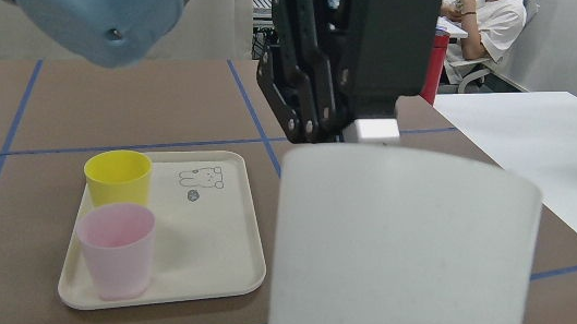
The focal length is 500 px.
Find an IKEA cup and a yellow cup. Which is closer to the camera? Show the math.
IKEA cup: at (116, 231), depth ≈ 55.8 cm
Yellow cup: at (118, 176), depth ≈ 64.7 cm
Depths: 55.8 < 64.7
Closer to the camera: IKEA cup
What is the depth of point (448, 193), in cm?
11.8
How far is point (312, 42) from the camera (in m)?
0.19
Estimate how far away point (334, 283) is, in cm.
12.2
